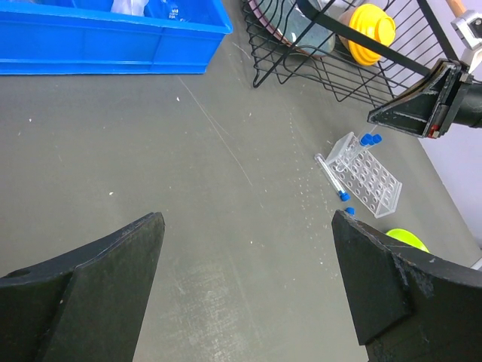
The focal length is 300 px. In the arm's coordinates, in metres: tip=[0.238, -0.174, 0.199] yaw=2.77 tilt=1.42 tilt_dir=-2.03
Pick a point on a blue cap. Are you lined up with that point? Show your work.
Blue cap: pixel (343, 195)
Going straight down, the gripper lands at: (156, 282)
Gap right in the image ≈ 0.270 m
Gap up in the image ≈ 0.159 m
Image right, in the arm's axes = (cos(yaw), sin(yaw)) = (cos(2.77), sin(2.77)) = (-0.932, 0.363)
Image up, in the arm's axes = (-sin(yaw), cos(yaw)) = (-0.363, -0.932)
Move = gap right * image right + gap up * image up = 0.270 * (-0.932, 0.363) + 0.159 * (-0.363, -0.932) = (-0.309, -0.050) m
Goal = tip + move = (0.238, -0.174) + (-0.309, -0.050) = (-0.071, -0.224) m
Distance to move = sqrt((-0.309)^2 + (-0.050)^2) = 0.313 m
Lined up (within 0.02 m)? 0.313 >= 0.02, so no
